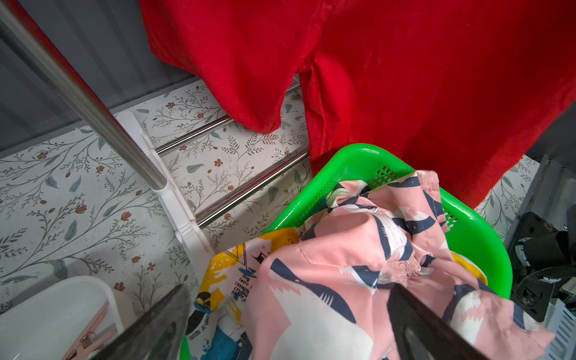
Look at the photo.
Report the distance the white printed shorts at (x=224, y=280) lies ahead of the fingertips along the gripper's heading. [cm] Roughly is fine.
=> approximately 6 cm
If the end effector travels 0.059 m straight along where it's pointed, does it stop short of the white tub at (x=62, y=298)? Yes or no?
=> yes
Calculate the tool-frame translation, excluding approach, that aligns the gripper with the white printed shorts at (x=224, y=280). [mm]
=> 58 mm to the left, 71 mm down
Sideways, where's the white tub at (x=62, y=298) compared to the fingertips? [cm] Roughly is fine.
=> 26 cm to the left
